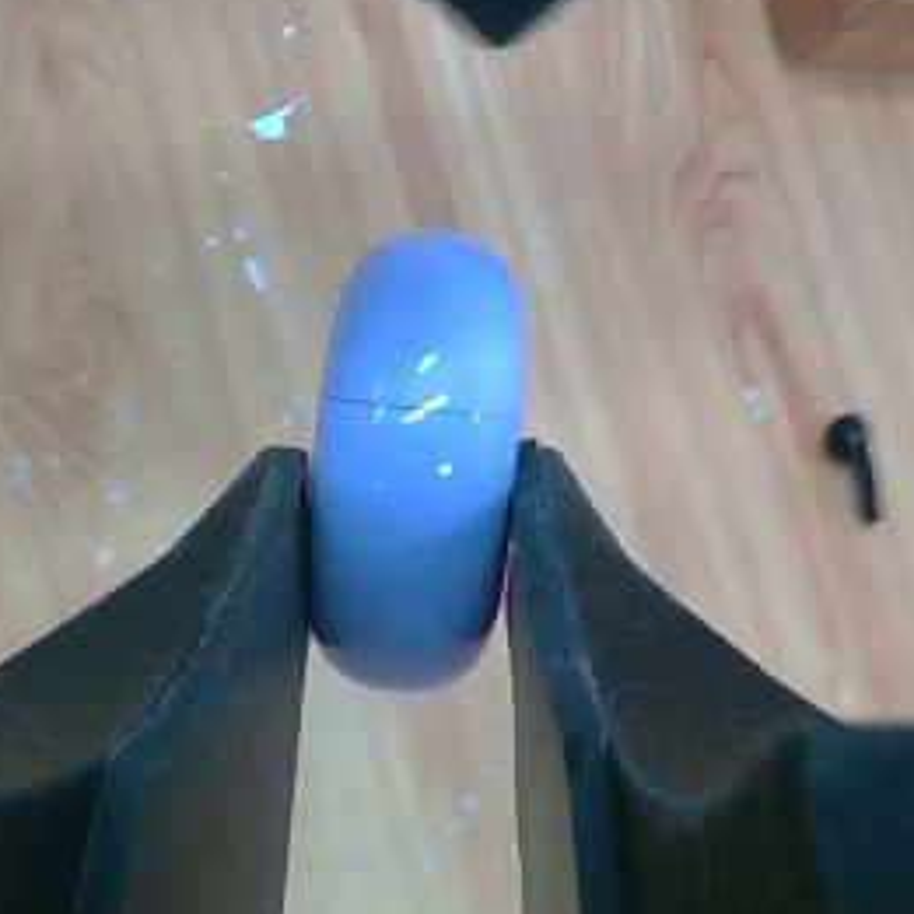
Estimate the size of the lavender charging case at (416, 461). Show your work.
True size ≈ 4.7 cm
Edges: (384, 688), (449, 231)
Apparent size = √((449 − 384)² + (688 − 231)²) = 462 px
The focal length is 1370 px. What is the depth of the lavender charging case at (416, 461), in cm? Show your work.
Depth = focal length × true size ÷ apparent size = 1370 × 4.7 ÷ 462 = 13.9 cm
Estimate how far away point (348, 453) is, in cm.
12.7
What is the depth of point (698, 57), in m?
0.427
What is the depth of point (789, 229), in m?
0.423
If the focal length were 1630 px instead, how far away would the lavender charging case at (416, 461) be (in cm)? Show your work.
Depth = focal length × true size ÷ apparent size = 1630 × 4.7 ÷ 462 = 16.6 cm
